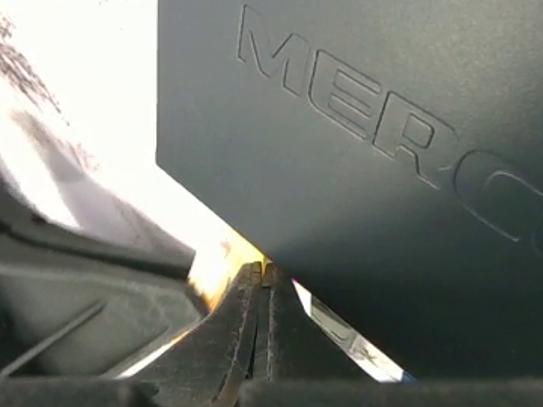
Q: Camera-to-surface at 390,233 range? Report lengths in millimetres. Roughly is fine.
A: 102 mm.
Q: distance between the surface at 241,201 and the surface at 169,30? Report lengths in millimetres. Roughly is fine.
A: 39 mm.
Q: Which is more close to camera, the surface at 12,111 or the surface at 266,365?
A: The surface at 266,365.
